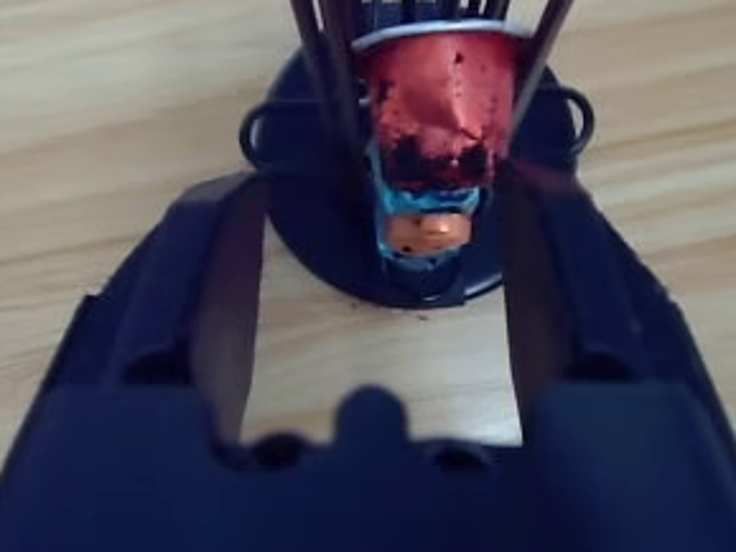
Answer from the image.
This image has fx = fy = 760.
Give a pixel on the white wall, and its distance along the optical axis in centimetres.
No white wall visible

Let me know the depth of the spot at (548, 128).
Roughly 24.2 cm

